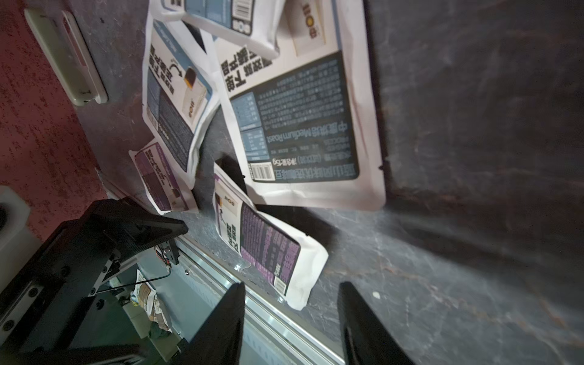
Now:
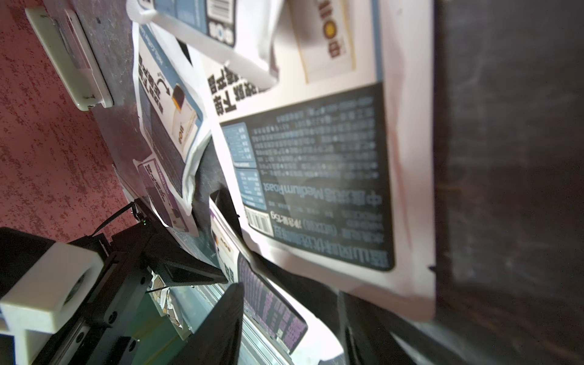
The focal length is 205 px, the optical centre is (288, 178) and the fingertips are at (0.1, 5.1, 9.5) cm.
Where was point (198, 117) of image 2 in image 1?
[208, 91]
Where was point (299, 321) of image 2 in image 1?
[294, 244]
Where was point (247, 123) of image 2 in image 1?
[254, 91]
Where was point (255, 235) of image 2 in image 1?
[259, 186]
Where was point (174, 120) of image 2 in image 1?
[185, 97]
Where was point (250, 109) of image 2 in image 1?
[256, 80]
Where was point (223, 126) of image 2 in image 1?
[233, 99]
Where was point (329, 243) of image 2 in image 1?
[317, 169]
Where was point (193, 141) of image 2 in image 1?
[203, 113]
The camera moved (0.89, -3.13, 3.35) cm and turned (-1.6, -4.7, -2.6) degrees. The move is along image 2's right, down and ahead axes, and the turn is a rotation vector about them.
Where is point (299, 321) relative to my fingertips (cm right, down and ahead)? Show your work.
In image 1: (294, 244)
Lens distortion: small
With the camera's turn undone = (294, 244) rotated by (1.6, 4.7, 2.6) degrees = (308, 239)
Disparity in y = 239 − 321 = -82 px
Pixels from centre = 239 − 178 = 61 px
Depth = (focal length × move down − pixels from centre × move ahead) / disparity = (205 × (-3.13) − 61 × 3.35) / (-82) = (-641.65 − 204.35) / (-82) = -846 / (-82) = 10.3 cm
Right of the camera ≈ 0.6 cm
Down from the camera ≈ 6.7 cm
Offset = (right, down, depth) − fingertips = (0.6, 6.7, 10.3) − (0.1, 5.1, 9.5) = (0.5, 1.6, 0.8) cm
Would the fingertips close on that exact spot? no
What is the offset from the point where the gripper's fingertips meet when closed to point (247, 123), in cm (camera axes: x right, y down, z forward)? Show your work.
In image 1: (254, 91)
Lens distortion: small, but non-square pixels can throw off triangulation
Estimated depth ≈ 8.7 cm
Right of the camera = (x − centre x) × depth / focal length = (247 − 288) × 8.7 / 205 = -1.7 cm
Down from the camera = (y − centre y) × depth / focal length = (123 − 178) × 8.7 / 205 = -2.3 cm
Offset = (right, down, depth) − fingertips = (-1.7, -2.3, 8.7) − (0.1, 5.1, 9.5) = (-1.8, -7.4, -0.8) cm
Would the fingertips close on that exact spot? no
